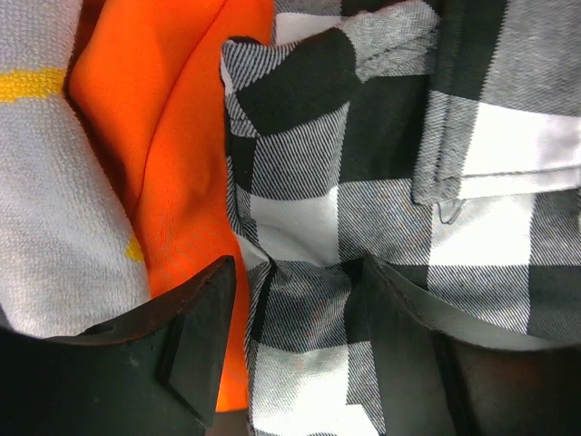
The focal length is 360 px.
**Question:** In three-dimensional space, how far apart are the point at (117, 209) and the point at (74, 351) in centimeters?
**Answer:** 10.4

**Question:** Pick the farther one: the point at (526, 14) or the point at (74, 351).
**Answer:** point at (526, 14)

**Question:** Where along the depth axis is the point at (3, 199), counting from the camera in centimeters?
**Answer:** 12.3

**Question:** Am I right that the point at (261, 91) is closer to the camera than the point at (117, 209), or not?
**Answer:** Yes.

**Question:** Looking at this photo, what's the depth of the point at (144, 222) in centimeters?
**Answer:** 15.0

